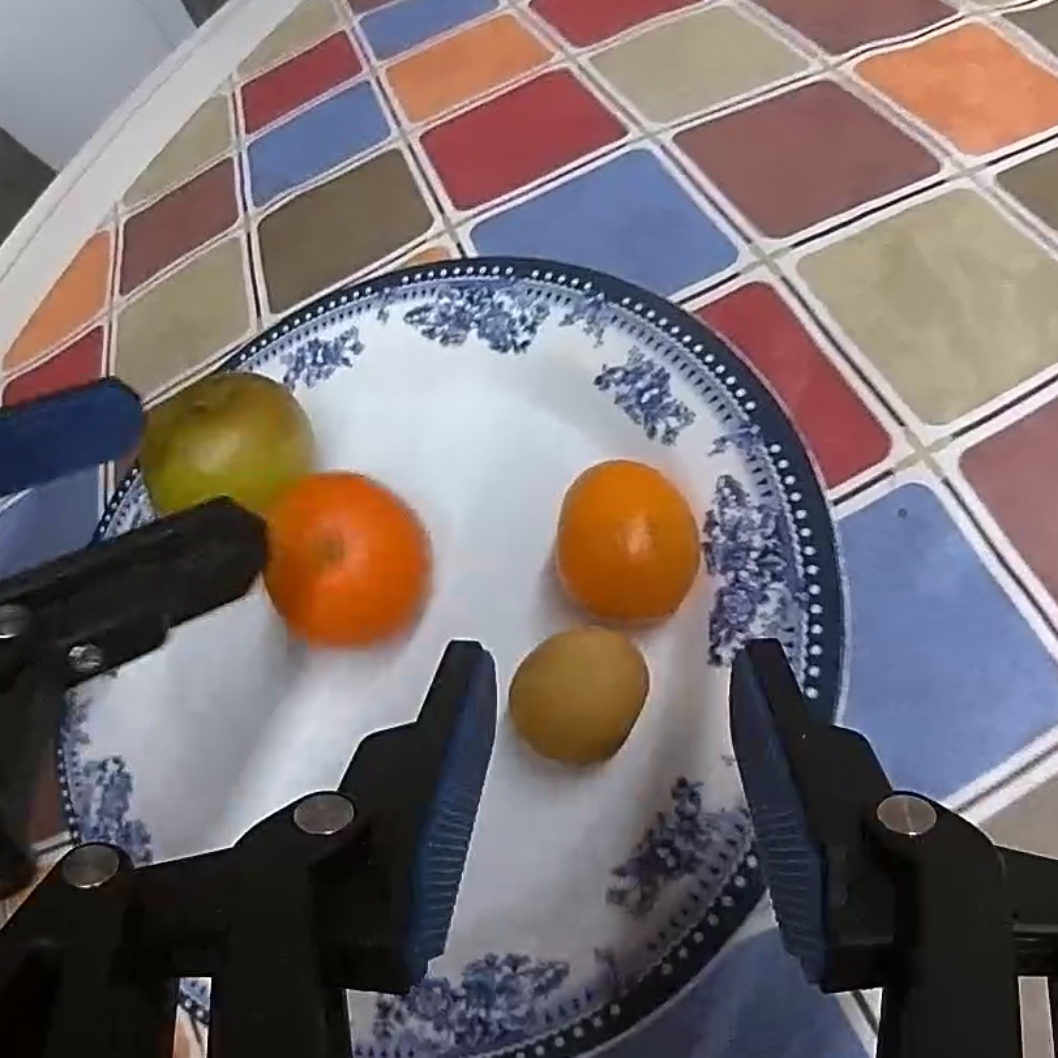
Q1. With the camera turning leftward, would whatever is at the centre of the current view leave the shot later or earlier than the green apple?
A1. earlier

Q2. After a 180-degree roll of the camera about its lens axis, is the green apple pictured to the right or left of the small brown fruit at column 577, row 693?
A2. right

